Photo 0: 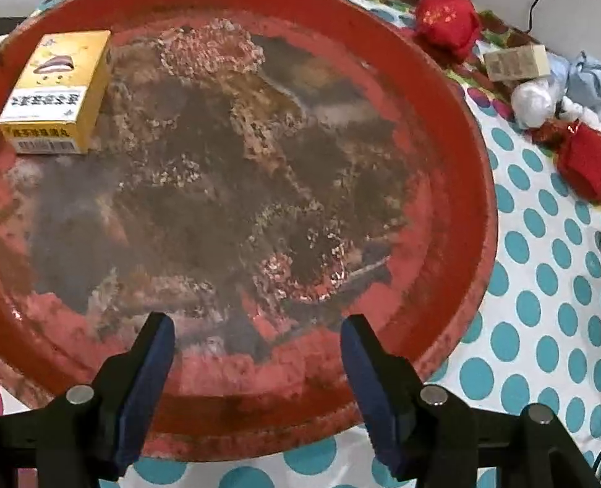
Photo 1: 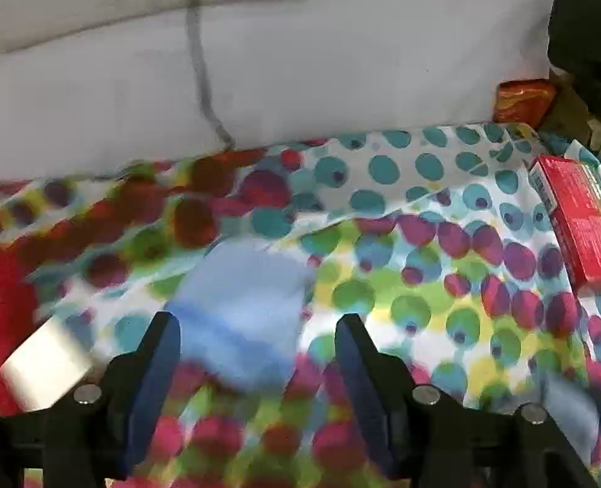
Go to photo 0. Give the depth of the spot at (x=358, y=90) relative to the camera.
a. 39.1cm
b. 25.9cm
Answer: b.
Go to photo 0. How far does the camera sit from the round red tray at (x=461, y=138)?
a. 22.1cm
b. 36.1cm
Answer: a.
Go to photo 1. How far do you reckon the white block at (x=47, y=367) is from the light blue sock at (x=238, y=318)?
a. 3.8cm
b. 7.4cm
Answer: b.
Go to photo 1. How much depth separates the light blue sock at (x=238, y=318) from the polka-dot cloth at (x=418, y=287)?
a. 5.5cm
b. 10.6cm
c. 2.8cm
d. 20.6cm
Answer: a.
